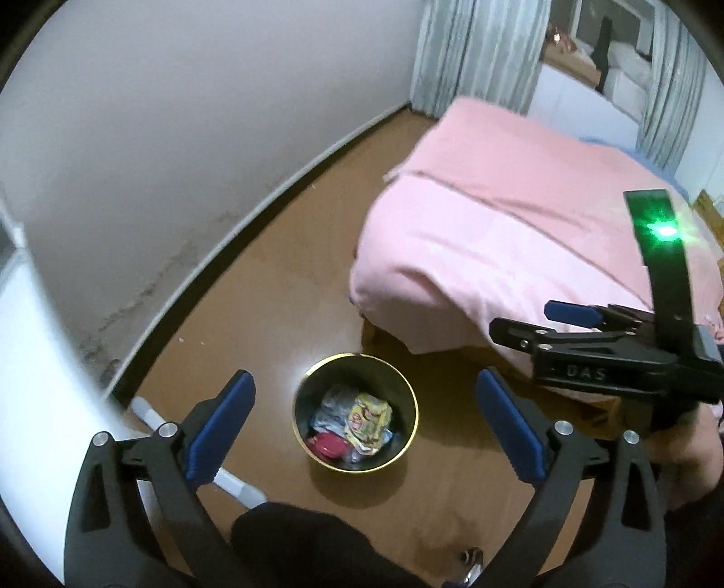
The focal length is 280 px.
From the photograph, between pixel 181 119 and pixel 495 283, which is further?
pixel 181 119

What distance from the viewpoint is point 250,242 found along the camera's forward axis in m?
1.071

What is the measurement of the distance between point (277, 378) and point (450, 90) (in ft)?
8.512

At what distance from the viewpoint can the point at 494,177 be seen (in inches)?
28.97

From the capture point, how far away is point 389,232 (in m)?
0.502

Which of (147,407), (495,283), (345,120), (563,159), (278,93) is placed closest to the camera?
(495,283)

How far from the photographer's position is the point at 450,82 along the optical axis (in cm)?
184.5

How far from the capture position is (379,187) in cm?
141.1

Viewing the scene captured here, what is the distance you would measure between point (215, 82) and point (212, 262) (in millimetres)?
618

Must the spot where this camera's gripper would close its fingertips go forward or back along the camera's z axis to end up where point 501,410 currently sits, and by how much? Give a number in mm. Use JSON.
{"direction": "back", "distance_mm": 39}

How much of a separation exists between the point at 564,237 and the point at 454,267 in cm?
46.9

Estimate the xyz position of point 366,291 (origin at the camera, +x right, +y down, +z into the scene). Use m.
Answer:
(0.010, -0.004, 0.478)

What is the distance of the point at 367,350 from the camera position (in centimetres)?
85.6

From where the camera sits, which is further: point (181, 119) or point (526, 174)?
point (526, 174)

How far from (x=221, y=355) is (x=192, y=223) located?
0.427 meters

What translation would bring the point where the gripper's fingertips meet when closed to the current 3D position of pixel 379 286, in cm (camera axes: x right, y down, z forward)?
(3.2, -4.8, 33.0)

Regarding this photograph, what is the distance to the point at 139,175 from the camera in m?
0.482

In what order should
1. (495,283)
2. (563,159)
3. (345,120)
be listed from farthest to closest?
(345,120), (563,159), (495,283)

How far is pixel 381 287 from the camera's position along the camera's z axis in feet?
1.511

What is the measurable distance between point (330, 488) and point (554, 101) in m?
2.898

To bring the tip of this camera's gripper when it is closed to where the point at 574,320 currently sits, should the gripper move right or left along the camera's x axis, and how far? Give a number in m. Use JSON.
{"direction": "right", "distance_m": 0.194}

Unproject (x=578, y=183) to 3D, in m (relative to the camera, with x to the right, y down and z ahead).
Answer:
(0.992, -0.504, 0.902)

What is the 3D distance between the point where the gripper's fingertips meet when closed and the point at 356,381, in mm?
559

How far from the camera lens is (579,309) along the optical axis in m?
0.192

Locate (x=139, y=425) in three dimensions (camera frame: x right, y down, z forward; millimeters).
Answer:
(-686, 406, 583)

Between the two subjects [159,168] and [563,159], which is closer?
[159,168]

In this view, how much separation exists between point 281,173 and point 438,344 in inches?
38.16
